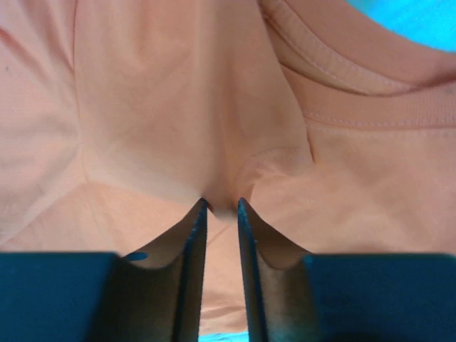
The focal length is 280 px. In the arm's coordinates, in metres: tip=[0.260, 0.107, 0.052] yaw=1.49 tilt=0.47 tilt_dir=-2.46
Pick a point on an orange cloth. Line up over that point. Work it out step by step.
Orange cloth: pixel (143, 107)
Spot straight below the gripper: (233, 189)
Error right in the image ≈ -0.062 m
Error up in the image ≈ 0.041 m
Image right, in the arm's axes = (cos(yaw), sin(yaw)) = (cos(1.49), sin(1.49)) = (0.081, 0.997)
Image up, in the arm's axes = (-sin(yaw), cos(yaw)) = (-0.997, 0.081)
Move = error right × image right + error up × image up = -0.062 × (0.081, 0.997) + 0.041 × (-0.997, 0.081) = (-0.046, -0.058) m
Target = tip + move = (0.260, 0.107) + (-0.046, -0.058) = (0.214, 0.049) m
Length of the move = √((-0.046)² + (-0.058)²) = 0.074 m
Lined up before the move (within 0.02 m)? 0.074 ≥ 0.02, so no
